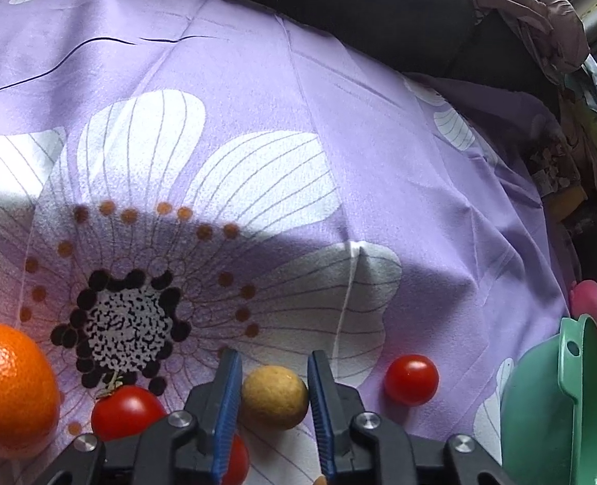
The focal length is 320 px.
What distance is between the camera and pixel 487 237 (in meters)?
0.25

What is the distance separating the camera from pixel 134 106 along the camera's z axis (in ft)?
0.43

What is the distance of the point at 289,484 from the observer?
106mm

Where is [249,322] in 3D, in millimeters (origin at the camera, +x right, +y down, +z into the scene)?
(-19, 31, 121)

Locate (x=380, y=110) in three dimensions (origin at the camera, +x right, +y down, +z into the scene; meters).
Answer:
(0.079, -0.127, 0.277)

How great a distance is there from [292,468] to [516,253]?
0.970ft

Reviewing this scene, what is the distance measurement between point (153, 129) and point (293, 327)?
109 millimetres

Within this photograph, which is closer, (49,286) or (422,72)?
(49,286)

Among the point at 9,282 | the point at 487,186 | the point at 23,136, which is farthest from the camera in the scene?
the point at 487,186

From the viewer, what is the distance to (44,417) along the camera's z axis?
0.192 ft

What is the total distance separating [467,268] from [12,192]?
0.915 feet

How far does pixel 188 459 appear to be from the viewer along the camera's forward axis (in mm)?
61

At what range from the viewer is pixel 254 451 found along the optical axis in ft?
0.35

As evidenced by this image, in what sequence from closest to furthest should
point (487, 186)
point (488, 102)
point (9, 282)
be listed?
point (9, 282) < point (487, 186) < point (488, 102)

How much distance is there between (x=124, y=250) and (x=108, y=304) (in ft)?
0.07

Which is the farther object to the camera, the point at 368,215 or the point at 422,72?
the point at 422,72

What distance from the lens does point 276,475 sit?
10.6cm

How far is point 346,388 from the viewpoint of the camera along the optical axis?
3.69 inches

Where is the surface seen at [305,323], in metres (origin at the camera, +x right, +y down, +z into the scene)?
(0.003, 0.035, 0.132)

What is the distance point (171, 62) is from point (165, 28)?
66 millimetres

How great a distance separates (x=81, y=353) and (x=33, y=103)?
147 mm

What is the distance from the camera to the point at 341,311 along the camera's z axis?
13.7 centimetres
